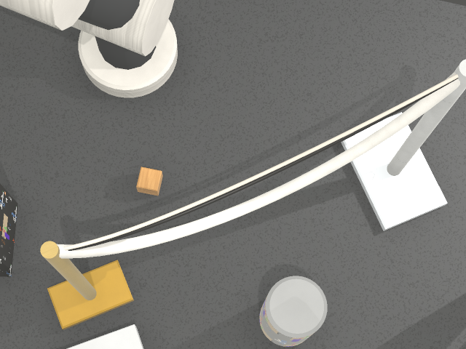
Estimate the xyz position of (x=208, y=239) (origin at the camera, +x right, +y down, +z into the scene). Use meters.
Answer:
(-0.030, 0.080, 1.065)

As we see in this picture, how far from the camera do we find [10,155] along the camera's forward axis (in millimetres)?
1086

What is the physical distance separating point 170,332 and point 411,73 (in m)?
0.454

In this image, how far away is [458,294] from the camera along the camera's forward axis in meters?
1.055

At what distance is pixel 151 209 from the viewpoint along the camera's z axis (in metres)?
1.073

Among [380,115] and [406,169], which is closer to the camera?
[380,115]

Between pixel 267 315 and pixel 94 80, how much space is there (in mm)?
380

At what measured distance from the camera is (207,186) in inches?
42.63

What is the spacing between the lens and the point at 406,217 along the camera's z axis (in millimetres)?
1064

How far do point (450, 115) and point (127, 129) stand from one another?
16.25 inches

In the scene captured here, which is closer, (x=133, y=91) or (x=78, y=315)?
(x=78, y=315)

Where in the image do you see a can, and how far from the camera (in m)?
[293,311], 0.922 m

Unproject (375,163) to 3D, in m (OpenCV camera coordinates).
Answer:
(0.177, -0.013, 1.081)

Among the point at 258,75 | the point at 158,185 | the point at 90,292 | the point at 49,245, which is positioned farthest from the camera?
the point at 258,75

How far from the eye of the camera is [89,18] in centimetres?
85.1

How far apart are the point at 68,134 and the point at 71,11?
42.1cm

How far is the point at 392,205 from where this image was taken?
106.7 cm

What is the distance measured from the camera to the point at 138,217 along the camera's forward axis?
3.510 ft
